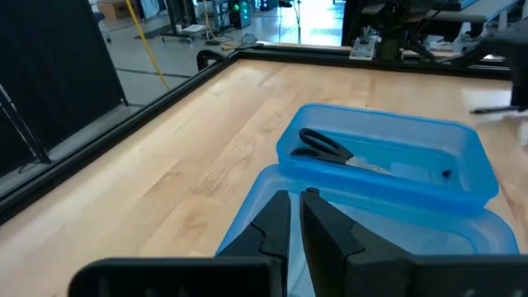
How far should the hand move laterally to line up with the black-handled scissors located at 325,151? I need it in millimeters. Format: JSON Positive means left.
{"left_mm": -65}
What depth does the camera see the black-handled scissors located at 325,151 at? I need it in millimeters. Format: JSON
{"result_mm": 344}
